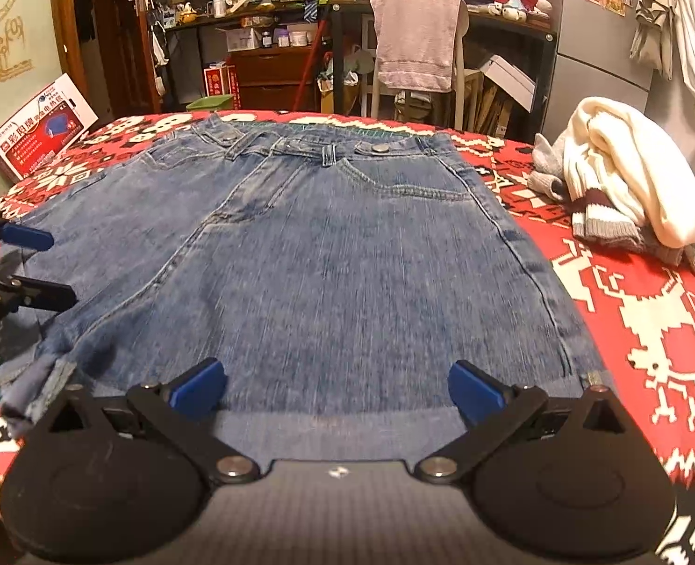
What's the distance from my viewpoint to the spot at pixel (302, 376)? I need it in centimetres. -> It's about 15.3 cm away.
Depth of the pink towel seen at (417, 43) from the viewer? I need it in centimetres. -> 93.4 cm from the camera.
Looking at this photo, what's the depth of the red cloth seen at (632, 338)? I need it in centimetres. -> It's roughly 17.0 cm from the lens.
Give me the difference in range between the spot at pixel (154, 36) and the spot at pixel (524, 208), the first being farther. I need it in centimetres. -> Around 113.0 cm, I think.
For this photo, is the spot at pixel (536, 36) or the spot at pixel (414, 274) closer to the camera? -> The spot at pixel (414, 274) is nearer.
